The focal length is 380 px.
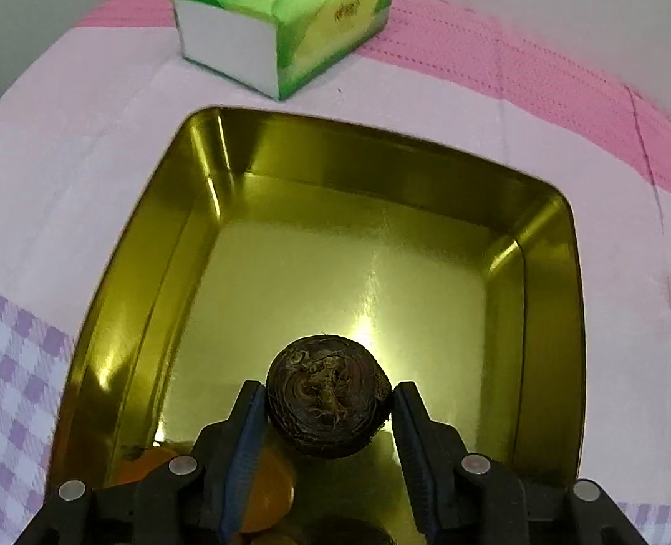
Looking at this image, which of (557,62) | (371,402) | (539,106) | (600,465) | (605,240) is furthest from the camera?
(557,62)

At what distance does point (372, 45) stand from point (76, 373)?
0.29 meters

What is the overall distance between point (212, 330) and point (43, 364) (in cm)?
9.2

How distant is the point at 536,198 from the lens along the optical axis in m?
0.16

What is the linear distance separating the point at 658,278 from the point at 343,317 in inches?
8.98

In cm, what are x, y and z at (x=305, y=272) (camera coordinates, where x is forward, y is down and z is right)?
(17.6, 0.0, -1.4)

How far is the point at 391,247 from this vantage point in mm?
185

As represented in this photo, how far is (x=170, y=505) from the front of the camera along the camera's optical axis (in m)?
0.06

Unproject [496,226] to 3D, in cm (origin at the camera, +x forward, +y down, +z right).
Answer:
(19.0, -2.5, 8.5)

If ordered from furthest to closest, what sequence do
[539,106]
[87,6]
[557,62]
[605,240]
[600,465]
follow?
[87,6]
[557,62]
[539,106]
[605,240]
[600,465]

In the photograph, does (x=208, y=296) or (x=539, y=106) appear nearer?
(x=208, y=296)

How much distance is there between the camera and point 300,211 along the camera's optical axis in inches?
7.41

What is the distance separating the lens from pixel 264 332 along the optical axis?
163 mm

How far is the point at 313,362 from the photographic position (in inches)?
4.44

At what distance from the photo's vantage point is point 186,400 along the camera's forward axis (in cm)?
14.8

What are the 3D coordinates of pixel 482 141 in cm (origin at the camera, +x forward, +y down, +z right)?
(22.8, -8.6, 9.6)

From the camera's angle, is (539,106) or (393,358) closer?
(393,358)

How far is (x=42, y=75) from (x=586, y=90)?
0.50m

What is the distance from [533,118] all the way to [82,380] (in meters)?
0.31

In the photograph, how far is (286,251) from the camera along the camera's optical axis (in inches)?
7.06

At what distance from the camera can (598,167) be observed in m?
0.23

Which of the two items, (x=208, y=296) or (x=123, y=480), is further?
(x=208, y=296)

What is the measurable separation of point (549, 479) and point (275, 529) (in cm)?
10.8
